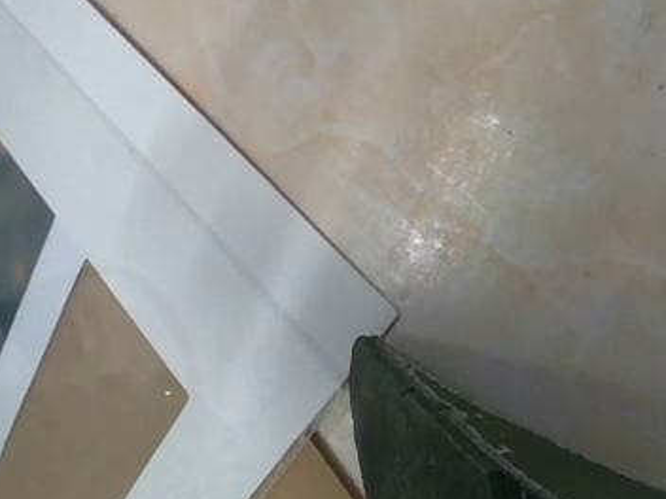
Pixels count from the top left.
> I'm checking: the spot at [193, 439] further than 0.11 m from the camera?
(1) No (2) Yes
2
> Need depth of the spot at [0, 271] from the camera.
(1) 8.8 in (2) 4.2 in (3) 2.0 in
1
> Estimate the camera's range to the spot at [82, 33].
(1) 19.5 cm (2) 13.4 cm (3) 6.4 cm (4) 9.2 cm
1
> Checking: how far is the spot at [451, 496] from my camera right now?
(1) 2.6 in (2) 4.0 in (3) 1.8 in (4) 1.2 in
2
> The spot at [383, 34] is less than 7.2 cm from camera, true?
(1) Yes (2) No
2
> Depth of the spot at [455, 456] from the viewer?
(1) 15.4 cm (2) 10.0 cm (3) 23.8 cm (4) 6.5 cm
2
